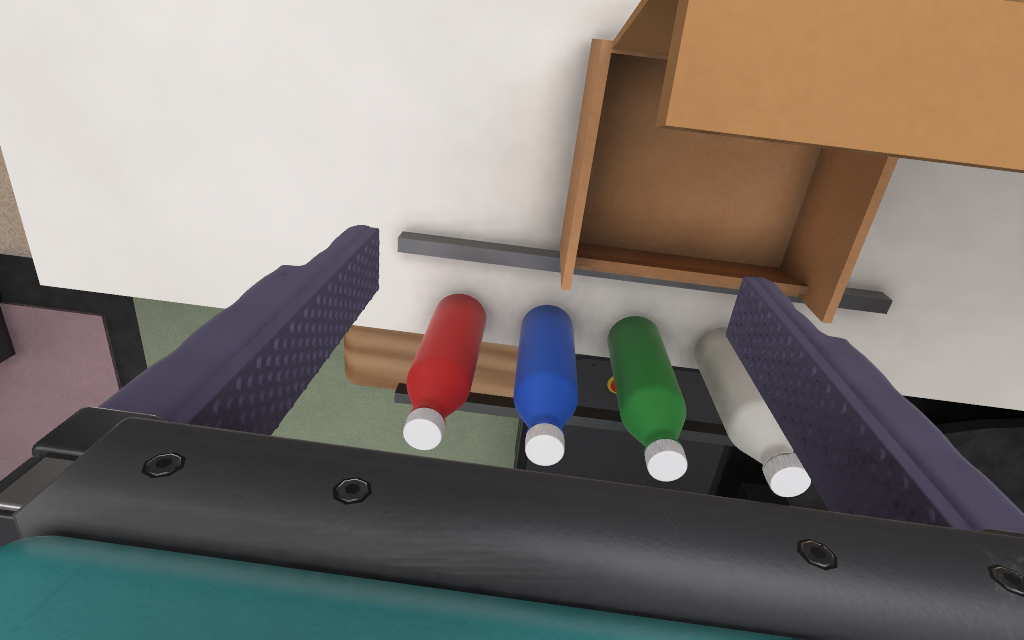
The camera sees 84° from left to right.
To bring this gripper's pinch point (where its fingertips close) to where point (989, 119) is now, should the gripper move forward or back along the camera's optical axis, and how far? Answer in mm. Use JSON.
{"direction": "forward", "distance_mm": 25}

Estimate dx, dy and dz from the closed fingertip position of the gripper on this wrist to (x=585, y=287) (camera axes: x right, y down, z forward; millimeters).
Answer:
(66, -22, 427)

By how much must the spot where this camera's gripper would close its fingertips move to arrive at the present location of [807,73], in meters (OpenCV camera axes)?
(0.103, -0.086, 0.023)

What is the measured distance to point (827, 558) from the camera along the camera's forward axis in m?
0.07

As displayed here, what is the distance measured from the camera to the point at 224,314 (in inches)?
5.17

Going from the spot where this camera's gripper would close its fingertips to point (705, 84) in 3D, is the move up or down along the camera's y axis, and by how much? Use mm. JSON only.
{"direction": "up", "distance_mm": 82}

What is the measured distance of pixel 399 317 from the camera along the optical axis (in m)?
0.67

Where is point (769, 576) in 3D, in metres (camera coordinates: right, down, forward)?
(0.030, 0.030, 0.067)

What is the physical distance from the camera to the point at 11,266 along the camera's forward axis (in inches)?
59.41

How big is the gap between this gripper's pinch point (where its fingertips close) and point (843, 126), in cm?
14.0

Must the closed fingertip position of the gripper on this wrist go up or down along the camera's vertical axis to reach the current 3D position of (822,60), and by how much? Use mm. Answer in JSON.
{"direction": "up", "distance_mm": 90}

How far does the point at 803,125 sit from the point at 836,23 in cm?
3.9

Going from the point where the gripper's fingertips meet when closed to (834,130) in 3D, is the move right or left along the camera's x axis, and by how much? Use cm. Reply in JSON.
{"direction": "right", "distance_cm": 11.7}

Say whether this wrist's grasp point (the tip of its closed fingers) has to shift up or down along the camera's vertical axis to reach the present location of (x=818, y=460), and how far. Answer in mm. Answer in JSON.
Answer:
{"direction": "down", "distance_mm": 47}

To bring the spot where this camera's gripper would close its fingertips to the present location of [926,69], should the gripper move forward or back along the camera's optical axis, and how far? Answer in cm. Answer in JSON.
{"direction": "forward", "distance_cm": 2.1}

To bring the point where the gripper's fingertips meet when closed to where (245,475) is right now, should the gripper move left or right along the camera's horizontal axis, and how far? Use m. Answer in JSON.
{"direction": "left", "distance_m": 0.050}

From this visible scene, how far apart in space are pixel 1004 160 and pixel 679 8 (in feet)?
0.49

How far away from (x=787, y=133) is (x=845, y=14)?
0.155 feet

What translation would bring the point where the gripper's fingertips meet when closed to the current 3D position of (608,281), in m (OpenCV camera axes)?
(0.090, -0.029, 0.422)

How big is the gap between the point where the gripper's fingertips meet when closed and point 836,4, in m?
0.16
